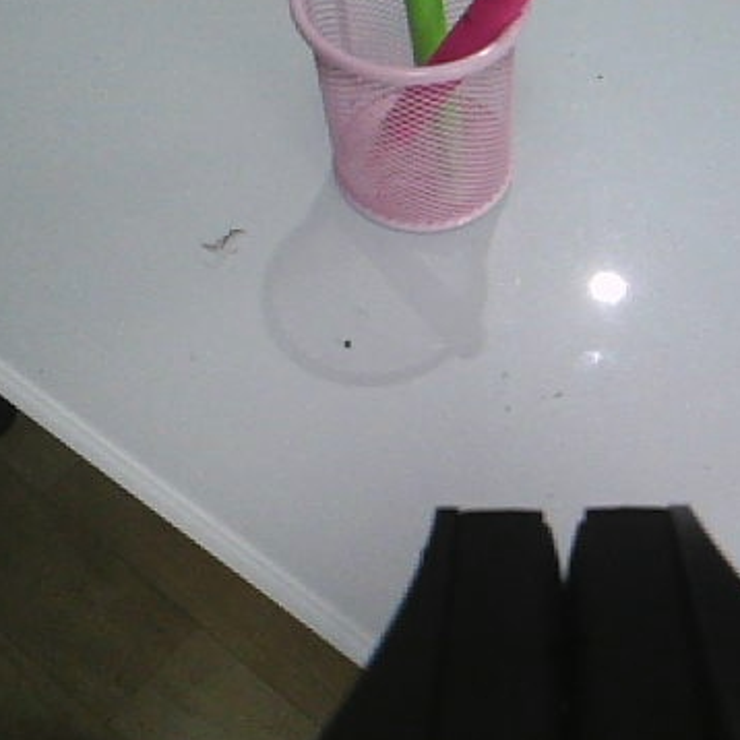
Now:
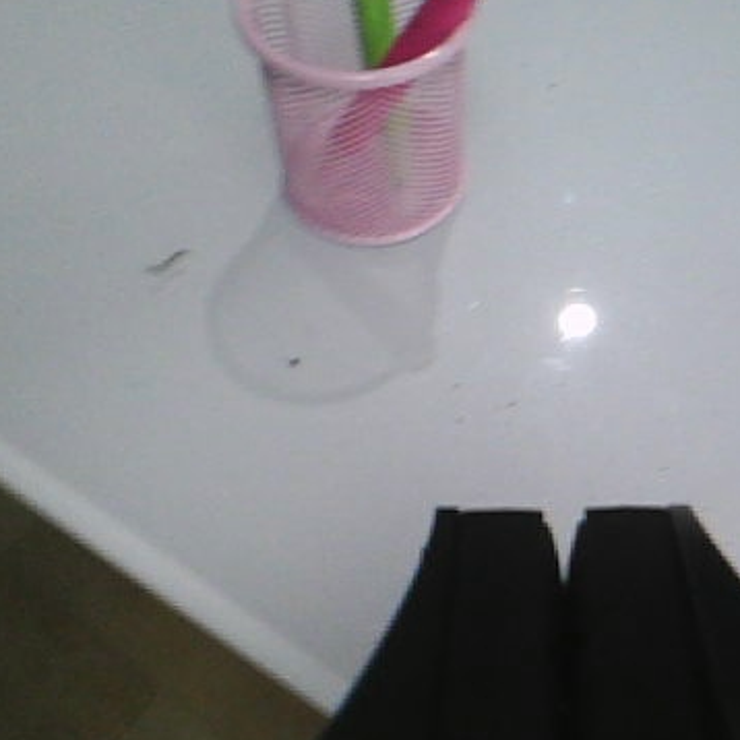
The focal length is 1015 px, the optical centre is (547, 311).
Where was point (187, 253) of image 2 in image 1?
[242, 231]
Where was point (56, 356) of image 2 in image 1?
[120, 328]
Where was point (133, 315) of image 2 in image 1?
[192, 291]
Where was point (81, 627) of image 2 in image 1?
[124, 561]
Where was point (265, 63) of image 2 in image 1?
[318, 54]
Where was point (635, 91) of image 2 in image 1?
[681, 85]
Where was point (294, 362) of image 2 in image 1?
[346, 344]
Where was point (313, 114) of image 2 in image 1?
[365, 105]
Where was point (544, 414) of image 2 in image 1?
[579, 404]
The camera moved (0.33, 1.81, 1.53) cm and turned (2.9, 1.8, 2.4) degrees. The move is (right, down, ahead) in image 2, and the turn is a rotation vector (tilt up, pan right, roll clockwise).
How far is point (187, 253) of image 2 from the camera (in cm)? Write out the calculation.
In image 1: (242, 231)
Lens distortion: small
With the camera's turn undone = (242, 231) rotated by (-2.9, -1.8, -2.4) degrees = (206, 296)
Disparity in y = 296 − 253 = 43 px
Pixels from centre = 296 − 311 = -15 px
Depth = (focal length × move down − pixels from centre × move ahead) / disparity = (1015 × 1.81 − (-15) × 1.53) / 43 = (1837.15 − (-22.95)) / 43 = 1860.1 / 43 = 43.3 cm
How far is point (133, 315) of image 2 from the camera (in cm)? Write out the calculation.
In image 1: (192, 291)
Lens distortion: small
With the camera's turn undone = (192, 291) rotated by (-2.9, -1.8, -2.4) degrees = (156, 358)
Disparity in y = 358 − 315 = 43 px
Pixels from centre = 358 − 311 = 47 px
Depth = (focal length × move down − pixels from centre × move ahead) / disparity = (1015 × 1.81 − 47 × 1.53) / 43 = (1837.15 − 71.91) / 43 = 1765.24 / 43 = 41.1 cm
